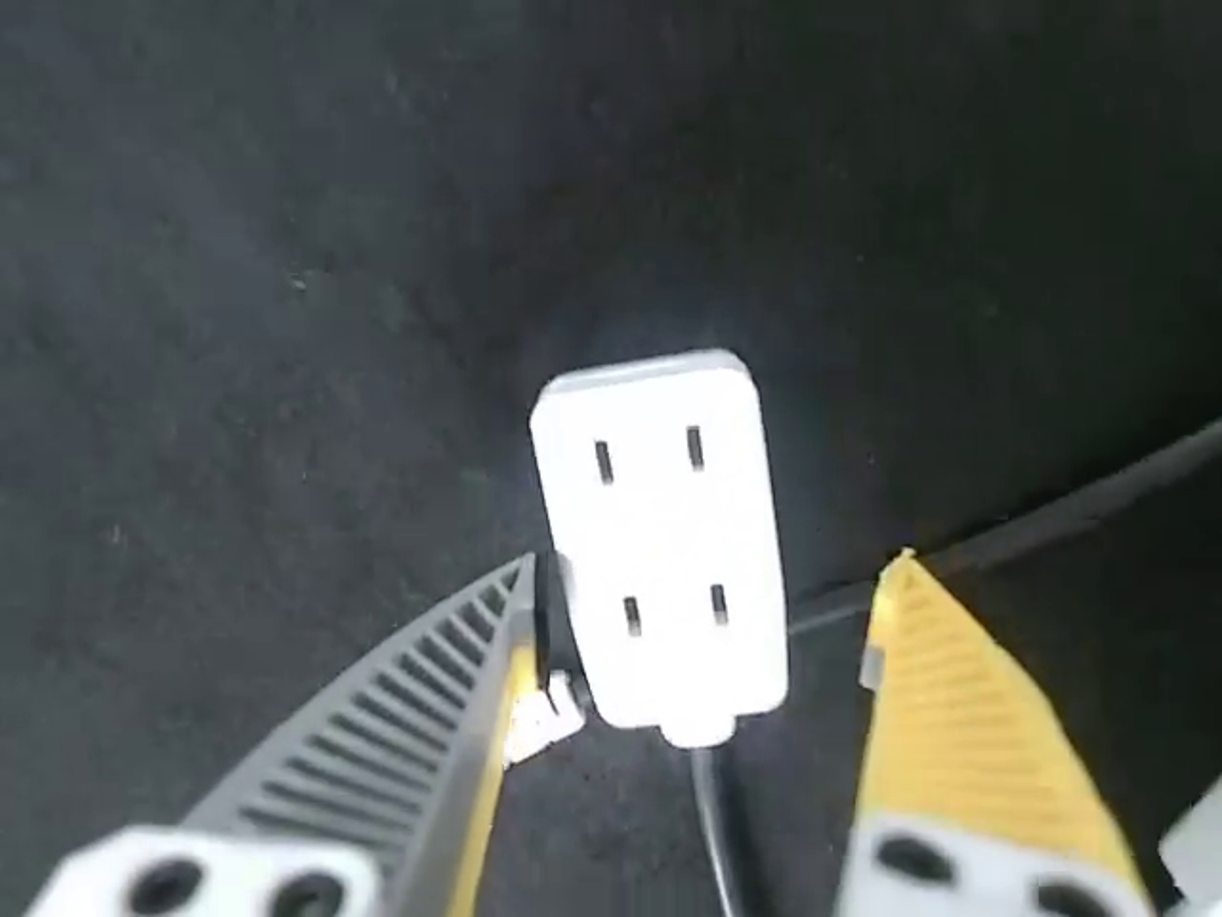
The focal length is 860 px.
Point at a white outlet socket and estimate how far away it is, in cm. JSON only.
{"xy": [659, 545], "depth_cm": 11.6}
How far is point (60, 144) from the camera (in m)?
0.126
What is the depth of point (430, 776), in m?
0.085
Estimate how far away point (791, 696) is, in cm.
14.2
